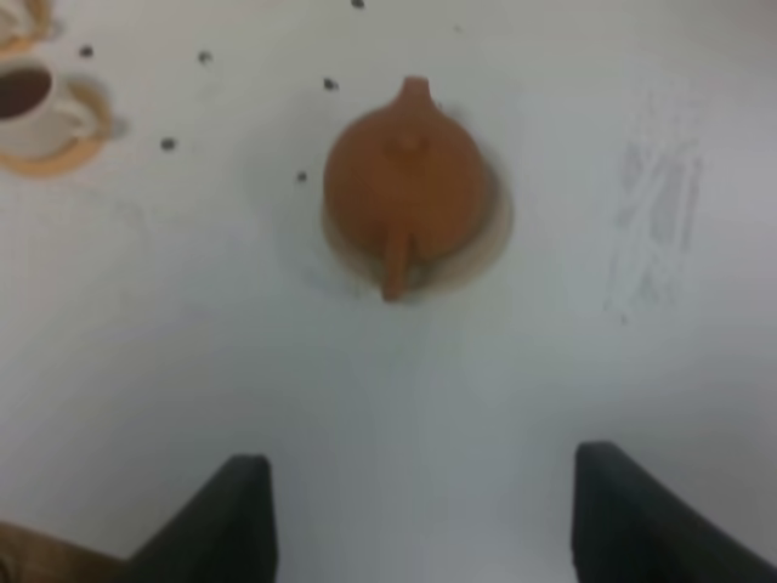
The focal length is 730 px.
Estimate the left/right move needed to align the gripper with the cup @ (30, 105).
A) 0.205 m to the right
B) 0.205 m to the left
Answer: B
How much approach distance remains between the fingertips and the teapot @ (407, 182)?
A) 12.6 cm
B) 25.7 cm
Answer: B
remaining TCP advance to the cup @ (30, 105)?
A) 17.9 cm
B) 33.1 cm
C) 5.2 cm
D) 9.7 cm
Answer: B
